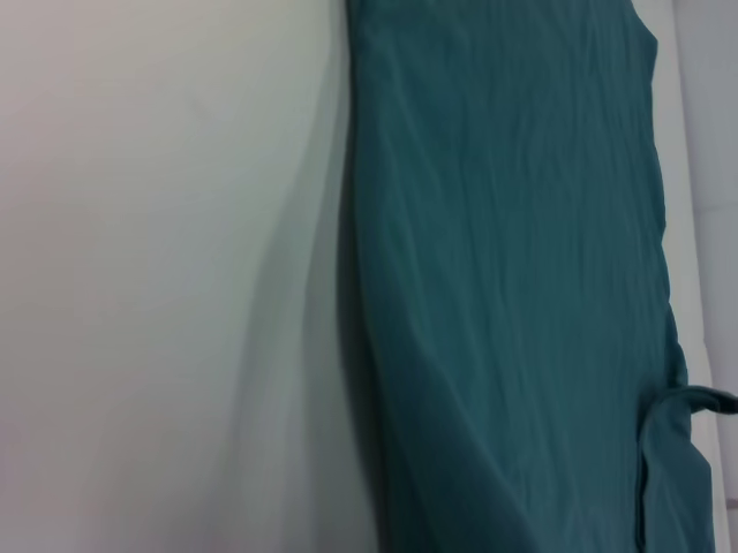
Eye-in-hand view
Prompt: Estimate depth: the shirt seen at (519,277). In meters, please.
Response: Depth: 0.334 meters.

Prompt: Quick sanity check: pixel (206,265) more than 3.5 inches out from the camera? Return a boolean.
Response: True

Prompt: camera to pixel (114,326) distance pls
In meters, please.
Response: Estimated at 0.144 meters.

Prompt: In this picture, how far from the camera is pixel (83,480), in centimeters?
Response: Close to 13.3 centimeters.

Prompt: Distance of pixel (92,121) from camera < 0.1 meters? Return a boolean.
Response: False

